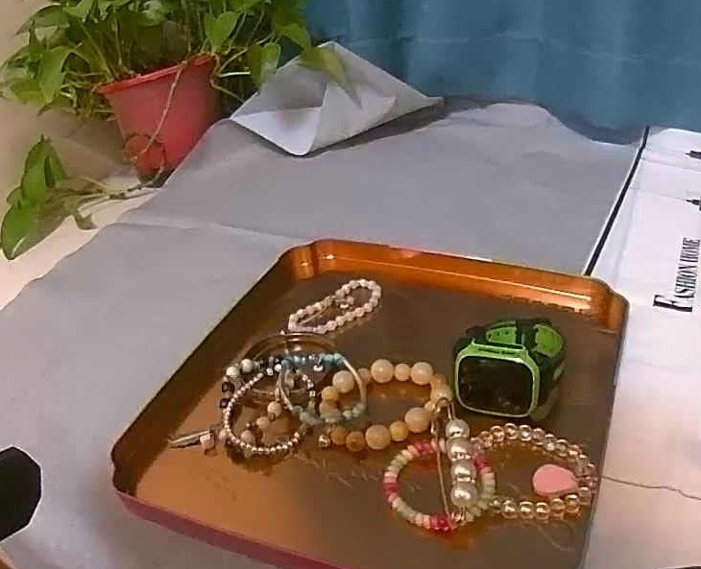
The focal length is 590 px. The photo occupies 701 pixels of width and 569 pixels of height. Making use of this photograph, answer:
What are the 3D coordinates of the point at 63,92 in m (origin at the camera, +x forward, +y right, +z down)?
(0.631, -0.354, -0.243)

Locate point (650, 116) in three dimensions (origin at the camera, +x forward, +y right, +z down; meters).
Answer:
(0.631, 0.342, -0.219)

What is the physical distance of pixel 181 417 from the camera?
1.115ft

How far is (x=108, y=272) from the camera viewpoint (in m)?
0.532

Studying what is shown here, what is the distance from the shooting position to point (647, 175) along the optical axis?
57.7cm

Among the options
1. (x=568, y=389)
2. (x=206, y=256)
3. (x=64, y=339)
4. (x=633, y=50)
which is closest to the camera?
(x=568, y=389)

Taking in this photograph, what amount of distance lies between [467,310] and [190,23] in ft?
1.610

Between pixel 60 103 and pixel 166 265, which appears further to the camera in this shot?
pixel 60 103

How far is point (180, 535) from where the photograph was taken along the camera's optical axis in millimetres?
266

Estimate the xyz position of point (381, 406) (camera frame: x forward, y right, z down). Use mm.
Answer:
(322, 17, 67)

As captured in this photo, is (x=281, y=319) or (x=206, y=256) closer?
(x=281, y=319)

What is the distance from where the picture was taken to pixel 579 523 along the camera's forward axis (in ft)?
0.756

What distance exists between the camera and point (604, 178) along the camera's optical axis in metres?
0.570

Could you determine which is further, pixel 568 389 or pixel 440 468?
pixel 568 389

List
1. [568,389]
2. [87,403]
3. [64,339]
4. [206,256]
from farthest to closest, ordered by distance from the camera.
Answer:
[206,256] > [64,339] > [87,403] > [568,389]

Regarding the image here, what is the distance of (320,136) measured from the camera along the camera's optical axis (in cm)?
69.2

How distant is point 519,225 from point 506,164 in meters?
0.150

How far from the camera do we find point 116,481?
0.953ft

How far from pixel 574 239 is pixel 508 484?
0.266 m

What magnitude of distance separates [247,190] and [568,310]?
38.6 cm

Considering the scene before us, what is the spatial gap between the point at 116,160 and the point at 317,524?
715 mm

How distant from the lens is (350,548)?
24.5 centimetres

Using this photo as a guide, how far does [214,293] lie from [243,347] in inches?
3.32
